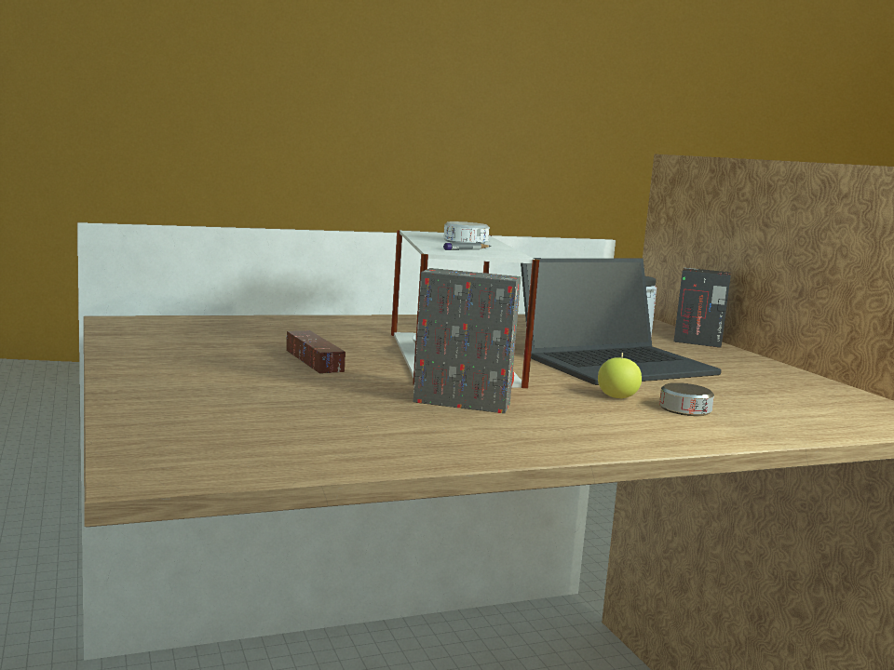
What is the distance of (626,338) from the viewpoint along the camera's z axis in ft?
6.229

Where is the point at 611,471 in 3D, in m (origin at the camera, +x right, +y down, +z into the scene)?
(0.220, 0.182, 1.209)

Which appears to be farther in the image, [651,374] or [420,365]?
[651,374]

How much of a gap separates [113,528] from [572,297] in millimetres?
1250

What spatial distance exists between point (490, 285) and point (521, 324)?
2.580 feet

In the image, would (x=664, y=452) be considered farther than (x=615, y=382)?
No

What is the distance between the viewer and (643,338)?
1.922 metres

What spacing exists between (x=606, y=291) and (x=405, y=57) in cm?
333.5

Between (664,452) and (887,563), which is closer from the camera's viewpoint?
(664,452)

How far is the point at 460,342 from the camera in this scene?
1389 mm

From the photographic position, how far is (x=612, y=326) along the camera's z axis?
1884 millimetres

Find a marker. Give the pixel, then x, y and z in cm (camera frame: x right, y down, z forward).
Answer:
(464,246), at (3.0, -15.5, 157.8)

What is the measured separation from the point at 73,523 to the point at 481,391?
2133 millimetres

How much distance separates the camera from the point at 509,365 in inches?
54.69

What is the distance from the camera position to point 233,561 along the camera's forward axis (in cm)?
232.9

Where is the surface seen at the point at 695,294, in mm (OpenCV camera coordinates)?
(555, -91, 2021)

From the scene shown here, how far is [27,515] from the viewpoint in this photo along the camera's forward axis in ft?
9.958

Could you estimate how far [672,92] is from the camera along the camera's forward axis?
5030 mm

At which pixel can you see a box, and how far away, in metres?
(316,352), 1.568 metres
